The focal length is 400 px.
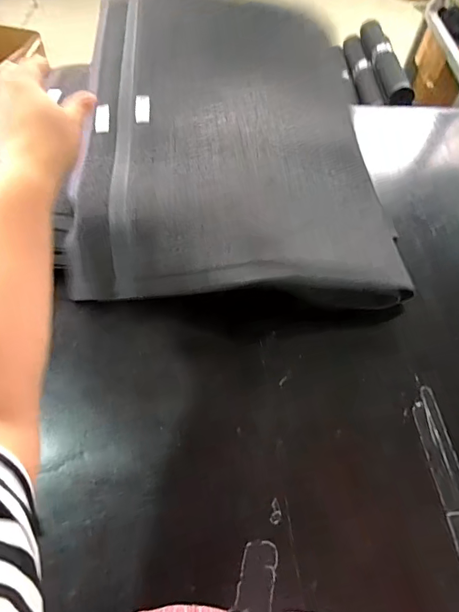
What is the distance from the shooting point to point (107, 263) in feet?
2.173

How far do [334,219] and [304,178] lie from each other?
0.337ft

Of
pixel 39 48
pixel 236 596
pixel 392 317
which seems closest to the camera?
pixel 236 596

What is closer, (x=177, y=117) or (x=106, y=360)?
(x=106, y=360)

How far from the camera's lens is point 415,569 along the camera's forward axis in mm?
507

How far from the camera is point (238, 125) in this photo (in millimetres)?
780

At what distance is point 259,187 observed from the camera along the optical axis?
68.6 centimetres

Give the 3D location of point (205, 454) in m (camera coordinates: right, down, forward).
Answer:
(-0.033, 0.206, 0.561)

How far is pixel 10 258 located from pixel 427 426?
1.965 feet

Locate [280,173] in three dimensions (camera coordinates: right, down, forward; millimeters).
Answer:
(94, -247, 734)

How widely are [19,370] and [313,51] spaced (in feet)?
3.600

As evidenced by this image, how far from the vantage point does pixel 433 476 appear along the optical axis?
0.571m

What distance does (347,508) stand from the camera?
53.9 cm

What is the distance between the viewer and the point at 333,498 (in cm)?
54.3

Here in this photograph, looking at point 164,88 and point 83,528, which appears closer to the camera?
point 83,528

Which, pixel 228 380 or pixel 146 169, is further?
pixel 146 169

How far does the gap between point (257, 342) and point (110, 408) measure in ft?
0.799

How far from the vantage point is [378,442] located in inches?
23.27

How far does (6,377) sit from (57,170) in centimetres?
17.8

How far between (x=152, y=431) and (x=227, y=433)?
0.106 meters

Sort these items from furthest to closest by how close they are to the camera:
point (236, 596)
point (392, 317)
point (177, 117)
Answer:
point (177, 117) > point (392, 317) > point (236, 596)

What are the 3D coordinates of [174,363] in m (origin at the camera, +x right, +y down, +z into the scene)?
(-0.086, 0.090, 0.628)

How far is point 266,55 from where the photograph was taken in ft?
3.433
